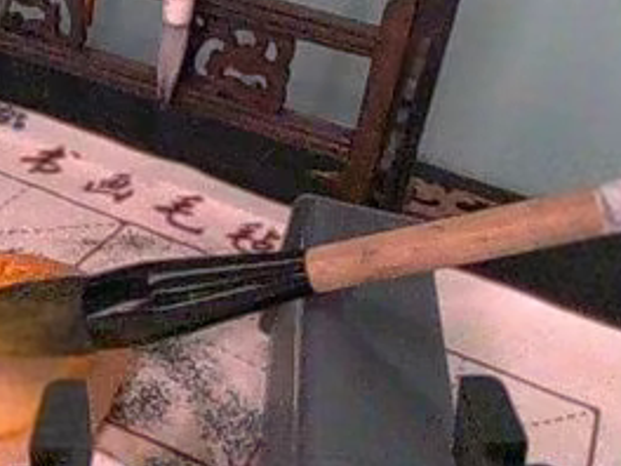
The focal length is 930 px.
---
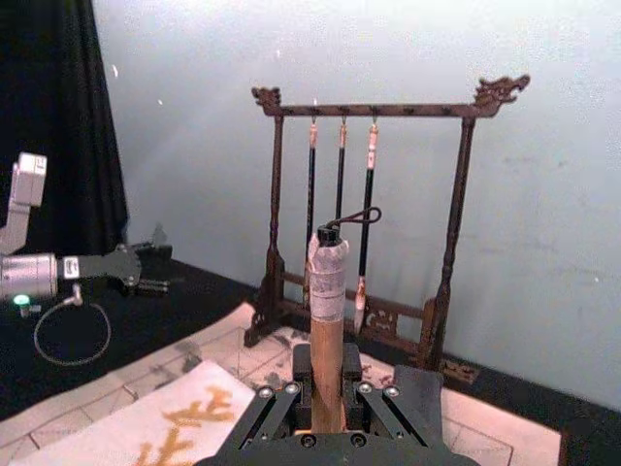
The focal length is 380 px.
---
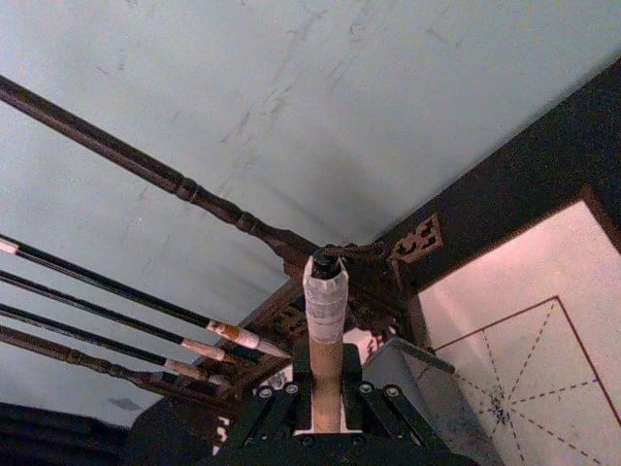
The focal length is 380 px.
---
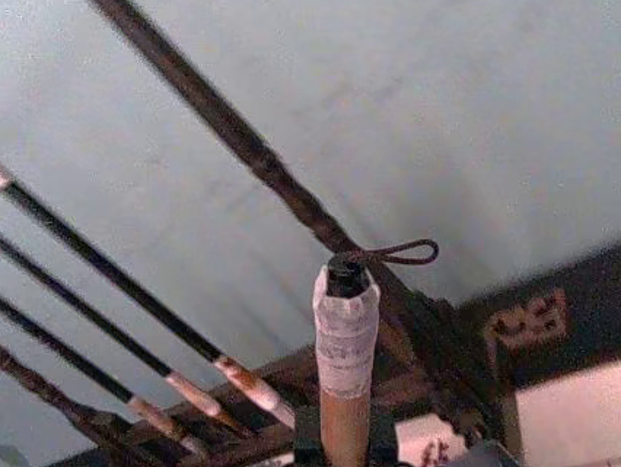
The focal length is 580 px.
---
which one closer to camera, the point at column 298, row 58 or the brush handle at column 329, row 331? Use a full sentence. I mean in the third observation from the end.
Out of the point at column 298, row 58 and the brush handle at column 329, row 331, closest to the camera is the brush handle at column 329, row 331.
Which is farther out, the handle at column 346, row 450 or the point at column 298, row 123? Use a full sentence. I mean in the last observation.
As for the handle at column 346, row 450 and the point at column 298, row 123, the farther away is the point at column 298, row 123.
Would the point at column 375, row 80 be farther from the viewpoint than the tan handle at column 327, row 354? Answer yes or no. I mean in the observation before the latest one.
yes
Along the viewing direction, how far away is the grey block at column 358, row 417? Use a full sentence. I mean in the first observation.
The picture puts the grey block at column 358, row 417 at a depth of 244 mm.
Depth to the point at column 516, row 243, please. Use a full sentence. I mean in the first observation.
From the look of it, the point at column 516, row 243 is 253 mm from the camera.
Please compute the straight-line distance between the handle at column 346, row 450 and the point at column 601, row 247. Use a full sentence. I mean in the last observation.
The handle at column 346, row 450 and the point at column 601, row 247 are 278 mm apart.
